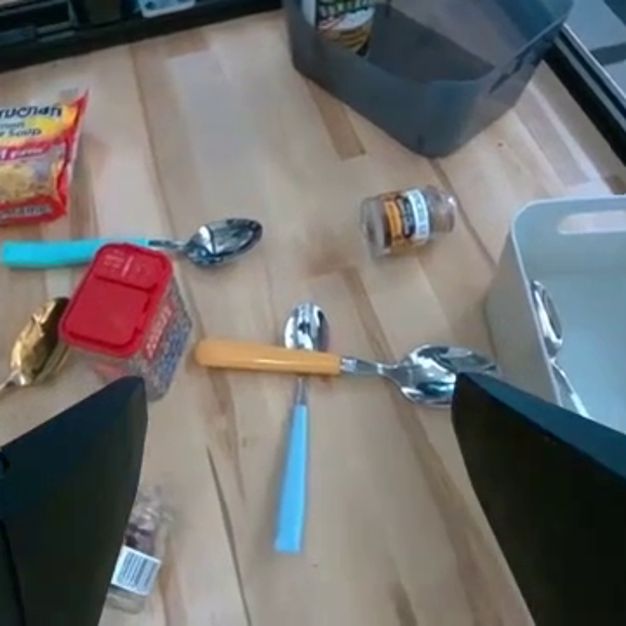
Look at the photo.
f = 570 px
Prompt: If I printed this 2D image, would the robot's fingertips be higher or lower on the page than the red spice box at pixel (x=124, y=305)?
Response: lower

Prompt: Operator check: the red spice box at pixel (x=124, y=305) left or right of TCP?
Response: left

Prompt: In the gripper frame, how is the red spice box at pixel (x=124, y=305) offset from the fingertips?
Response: 8.5 cm to the left; 5.0 cm down; 19.5 cm forward

